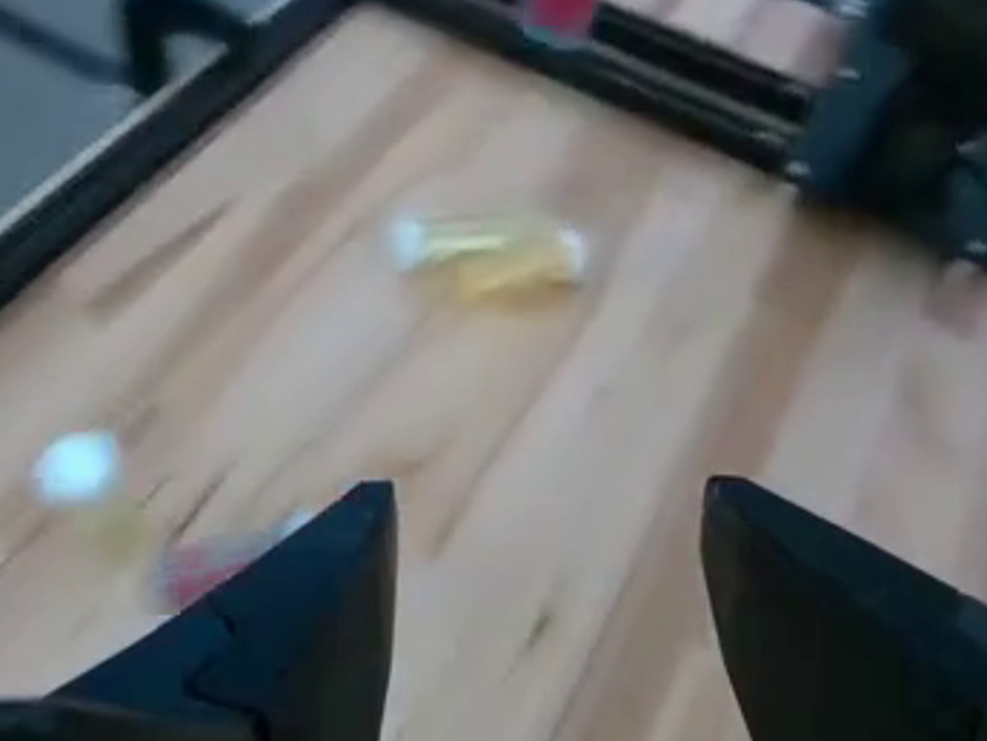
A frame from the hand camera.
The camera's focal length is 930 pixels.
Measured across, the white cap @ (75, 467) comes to 0.03 metres.
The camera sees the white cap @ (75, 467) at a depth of 0.34 metres.
